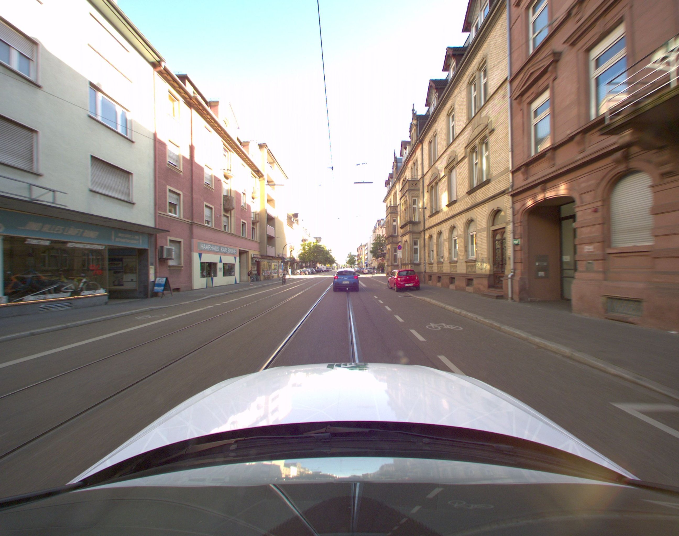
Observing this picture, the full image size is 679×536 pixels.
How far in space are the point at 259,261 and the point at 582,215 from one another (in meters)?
31.1

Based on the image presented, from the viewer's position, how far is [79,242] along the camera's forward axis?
414 inches

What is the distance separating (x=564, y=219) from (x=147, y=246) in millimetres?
20007

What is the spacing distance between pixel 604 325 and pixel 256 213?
32.3m

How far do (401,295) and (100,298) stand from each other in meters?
14.7

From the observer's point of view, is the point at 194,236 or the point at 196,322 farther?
the point at 194,236

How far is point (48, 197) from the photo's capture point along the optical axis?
9.48 m

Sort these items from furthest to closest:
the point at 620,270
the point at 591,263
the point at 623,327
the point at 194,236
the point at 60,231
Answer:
the point at 194,236 > the point at 60,231 > the point at 591,263 > the point at 620,270 > the point at 623,327

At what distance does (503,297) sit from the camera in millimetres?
10928

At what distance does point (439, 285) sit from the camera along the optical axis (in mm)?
18384

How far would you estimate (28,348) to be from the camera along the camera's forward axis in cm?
532

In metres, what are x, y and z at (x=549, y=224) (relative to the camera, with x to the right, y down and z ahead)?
(8.08, -1.64, 10.01)

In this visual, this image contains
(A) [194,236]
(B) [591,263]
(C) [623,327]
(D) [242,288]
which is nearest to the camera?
(C) [623,327]

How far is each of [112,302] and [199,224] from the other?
823 cm

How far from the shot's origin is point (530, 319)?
6807 millimetres

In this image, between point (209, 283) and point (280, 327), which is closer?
point (280, 327)

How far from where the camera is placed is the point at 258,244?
32.5 m

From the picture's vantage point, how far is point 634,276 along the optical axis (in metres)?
6.10

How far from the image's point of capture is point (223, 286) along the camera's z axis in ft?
71.5

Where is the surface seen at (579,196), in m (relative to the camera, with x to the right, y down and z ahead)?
(6.84, -2.01, 7.40)

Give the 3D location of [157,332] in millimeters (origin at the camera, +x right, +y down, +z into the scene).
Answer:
(-4653, 1623, 6318)

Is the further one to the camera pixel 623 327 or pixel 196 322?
pixel 196 322

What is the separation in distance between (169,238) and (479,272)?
18411 millimetres
